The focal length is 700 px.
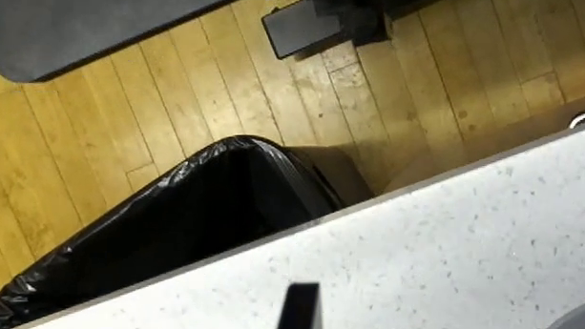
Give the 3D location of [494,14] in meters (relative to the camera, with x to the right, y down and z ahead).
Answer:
(0.327, -0.242, 1.131)

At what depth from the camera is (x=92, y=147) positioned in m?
1.311

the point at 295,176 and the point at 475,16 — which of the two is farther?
the point at 475,16

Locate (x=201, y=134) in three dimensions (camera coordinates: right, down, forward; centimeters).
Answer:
(-15.5, -4.9, 126.3)

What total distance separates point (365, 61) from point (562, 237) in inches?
35.62

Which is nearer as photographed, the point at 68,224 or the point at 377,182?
the point at 377,182

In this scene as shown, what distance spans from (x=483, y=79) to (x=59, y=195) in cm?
78.3

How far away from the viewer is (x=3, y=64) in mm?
410

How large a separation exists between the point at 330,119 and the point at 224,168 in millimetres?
493

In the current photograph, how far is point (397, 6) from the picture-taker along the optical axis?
1.102 m

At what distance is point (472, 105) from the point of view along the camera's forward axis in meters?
1.151

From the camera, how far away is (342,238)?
1.078 ft

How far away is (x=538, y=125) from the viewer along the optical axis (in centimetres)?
111.5

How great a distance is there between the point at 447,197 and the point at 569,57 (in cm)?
89.5

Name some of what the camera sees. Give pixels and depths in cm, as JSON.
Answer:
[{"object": "black plastic bin liner", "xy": [162, 217], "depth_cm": 75.4}]

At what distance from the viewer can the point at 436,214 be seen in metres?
0.318

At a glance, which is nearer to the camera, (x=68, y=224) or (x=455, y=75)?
(x=455, y=75)

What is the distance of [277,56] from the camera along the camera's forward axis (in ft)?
3.758
